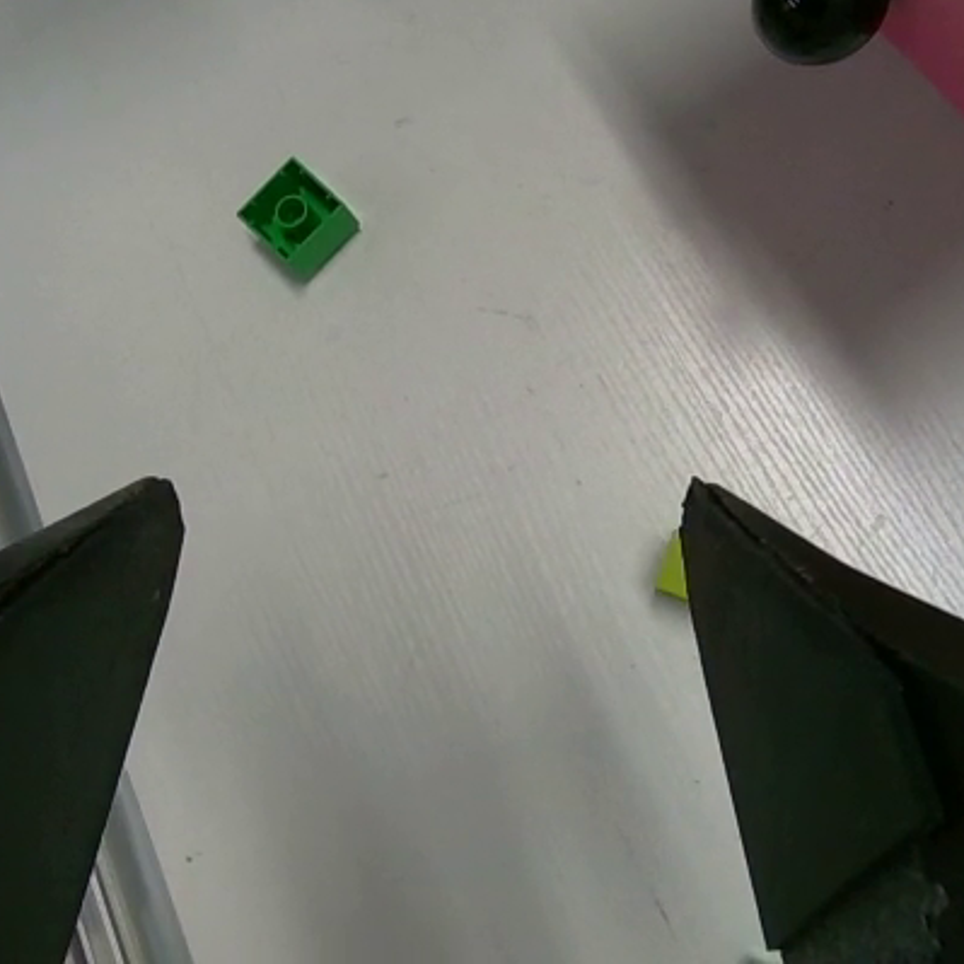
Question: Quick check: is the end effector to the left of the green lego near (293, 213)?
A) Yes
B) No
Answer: B)

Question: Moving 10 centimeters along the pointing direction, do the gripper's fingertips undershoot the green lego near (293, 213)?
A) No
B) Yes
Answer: B)

